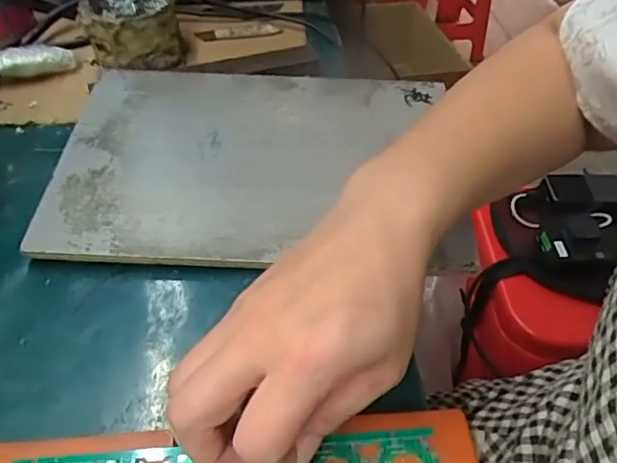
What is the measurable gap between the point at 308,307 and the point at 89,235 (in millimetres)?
202

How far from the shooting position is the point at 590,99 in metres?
0.303

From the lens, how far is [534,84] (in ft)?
1.043

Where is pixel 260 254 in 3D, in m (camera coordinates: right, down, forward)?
(-0.031, 0.015, 0.340)

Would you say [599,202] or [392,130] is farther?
[599,202]

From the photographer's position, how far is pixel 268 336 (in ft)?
0.685

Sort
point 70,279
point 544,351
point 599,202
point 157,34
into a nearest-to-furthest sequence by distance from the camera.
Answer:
point 70,279, point 157,34, point 544,351, point 599,202

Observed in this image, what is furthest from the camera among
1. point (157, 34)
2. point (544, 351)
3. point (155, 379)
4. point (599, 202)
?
point (599, 202)

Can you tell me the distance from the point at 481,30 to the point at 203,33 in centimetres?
177.1

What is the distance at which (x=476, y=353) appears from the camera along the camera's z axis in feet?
2.335

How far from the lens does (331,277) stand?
0.221 metres

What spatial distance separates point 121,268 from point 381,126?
22.5 centimetres

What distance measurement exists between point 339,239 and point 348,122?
0.209 meters

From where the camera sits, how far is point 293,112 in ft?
1.400

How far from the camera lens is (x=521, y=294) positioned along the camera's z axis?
26.43 inches

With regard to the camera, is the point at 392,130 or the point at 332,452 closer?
the point at 332,452

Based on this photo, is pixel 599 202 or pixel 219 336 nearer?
pixel 219 336

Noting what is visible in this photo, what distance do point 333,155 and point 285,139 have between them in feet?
0.132

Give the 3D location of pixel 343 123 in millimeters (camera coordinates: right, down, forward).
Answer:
(28, -87, 423)

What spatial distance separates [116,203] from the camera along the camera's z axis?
0.367 metres

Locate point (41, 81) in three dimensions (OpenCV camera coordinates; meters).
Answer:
(-0.244, -0.137, 0.476)

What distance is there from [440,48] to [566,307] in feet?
3.221

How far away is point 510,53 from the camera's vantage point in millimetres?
339
